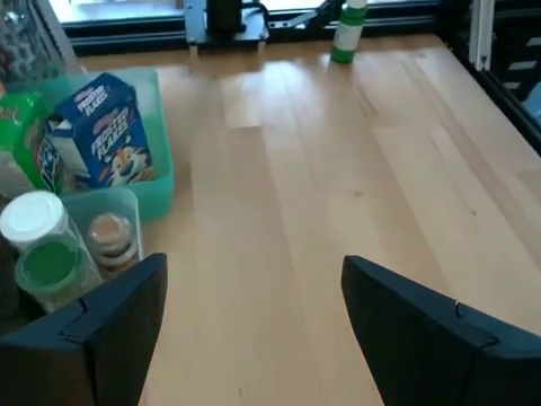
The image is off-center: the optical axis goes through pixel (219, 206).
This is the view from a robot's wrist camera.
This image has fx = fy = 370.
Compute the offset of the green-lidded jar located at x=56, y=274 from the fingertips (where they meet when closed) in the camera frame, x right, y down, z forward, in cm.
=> [-11.5, 2.5, 12.5]
